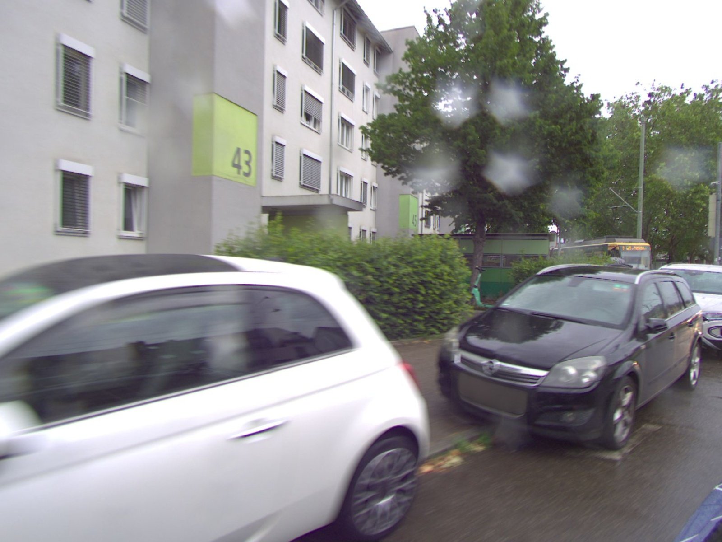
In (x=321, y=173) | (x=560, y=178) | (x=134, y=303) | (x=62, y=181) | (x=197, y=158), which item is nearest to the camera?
(x=134, y=303)

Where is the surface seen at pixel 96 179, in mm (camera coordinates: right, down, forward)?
(-6334, -2103, 10862)

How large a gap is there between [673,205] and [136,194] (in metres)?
35.3

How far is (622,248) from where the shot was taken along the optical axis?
27832mm

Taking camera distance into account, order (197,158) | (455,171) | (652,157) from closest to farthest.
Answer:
(197,158), (455,171), (652,157)

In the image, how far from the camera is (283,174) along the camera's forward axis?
18.0 meters

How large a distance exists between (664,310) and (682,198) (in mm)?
33183

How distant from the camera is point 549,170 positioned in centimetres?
1207

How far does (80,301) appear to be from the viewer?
5.35 ft

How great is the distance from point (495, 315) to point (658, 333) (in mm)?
1528

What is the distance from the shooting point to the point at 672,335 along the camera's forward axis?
4632mm

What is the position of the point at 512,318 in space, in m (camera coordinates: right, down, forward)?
(1.52, 0.45, 4.45)

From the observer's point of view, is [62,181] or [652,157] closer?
[62,181]

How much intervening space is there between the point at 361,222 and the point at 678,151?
30.2 meters

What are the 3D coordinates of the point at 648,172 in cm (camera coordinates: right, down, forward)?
(2306, -760, 3531)

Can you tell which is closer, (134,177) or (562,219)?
(134,177)

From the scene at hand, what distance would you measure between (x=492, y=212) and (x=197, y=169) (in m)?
8.55

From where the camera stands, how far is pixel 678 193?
31.7 m

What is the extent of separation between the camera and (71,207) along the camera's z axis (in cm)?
1027

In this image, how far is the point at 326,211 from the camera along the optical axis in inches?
553

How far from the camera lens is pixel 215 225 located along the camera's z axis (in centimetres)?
1144

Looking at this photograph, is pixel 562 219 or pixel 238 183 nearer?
pixel 238 183

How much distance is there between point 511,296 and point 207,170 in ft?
28.8
